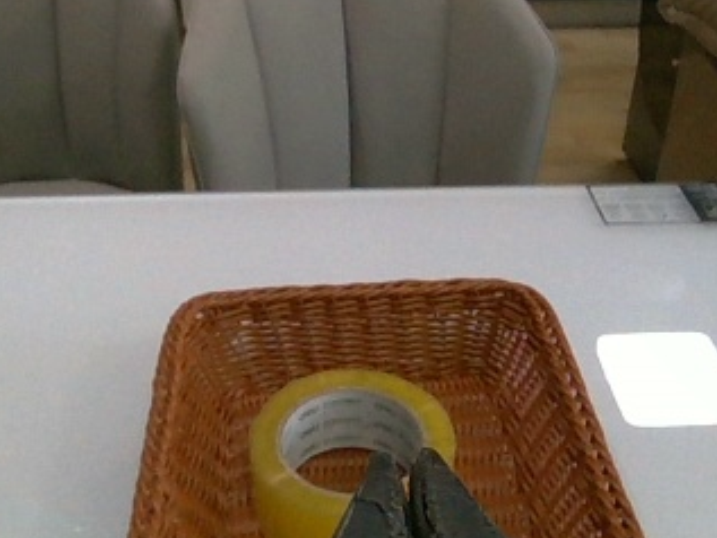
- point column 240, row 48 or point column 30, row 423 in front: point column 30, row 423
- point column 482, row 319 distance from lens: 604 mm
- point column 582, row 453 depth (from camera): 483 mm
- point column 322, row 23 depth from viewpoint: 1095 mm
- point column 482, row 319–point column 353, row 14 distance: 607 mm
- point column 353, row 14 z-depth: 1097 mm
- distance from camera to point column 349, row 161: 1186 mm
